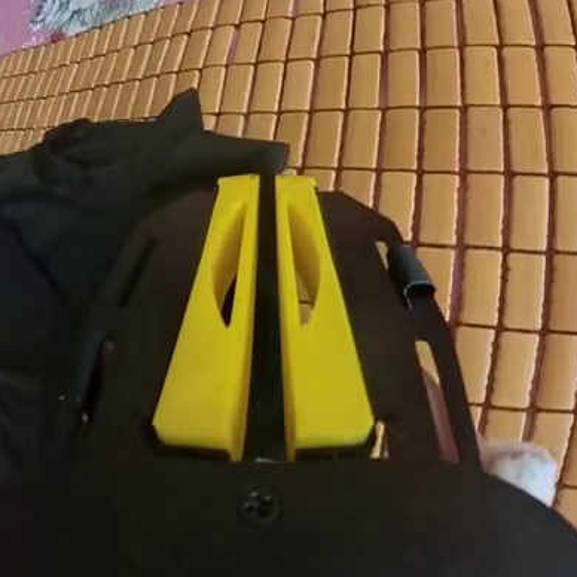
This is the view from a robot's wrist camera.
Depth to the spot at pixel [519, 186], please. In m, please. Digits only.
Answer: 0.185
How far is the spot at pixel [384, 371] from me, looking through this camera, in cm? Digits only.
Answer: 7.3
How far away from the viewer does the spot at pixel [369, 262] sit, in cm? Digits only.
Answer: 8.9
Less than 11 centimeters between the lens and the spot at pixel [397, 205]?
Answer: no
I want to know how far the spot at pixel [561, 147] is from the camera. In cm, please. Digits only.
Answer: 17.6
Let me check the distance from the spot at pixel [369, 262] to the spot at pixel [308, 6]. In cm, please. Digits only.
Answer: 23.2
